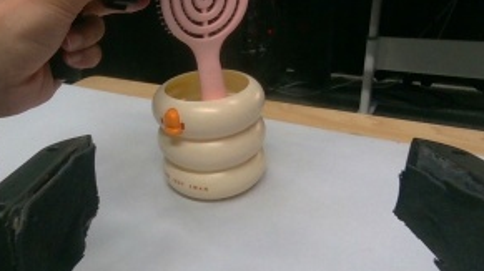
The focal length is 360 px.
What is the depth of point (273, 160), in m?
0.386
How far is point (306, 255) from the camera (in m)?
0.270
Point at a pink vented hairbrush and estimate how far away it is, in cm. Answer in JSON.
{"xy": [202, 0], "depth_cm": 28.6}
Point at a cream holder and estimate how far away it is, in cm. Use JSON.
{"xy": [212, 130], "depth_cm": 29.7}
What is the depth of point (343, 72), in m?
1.855
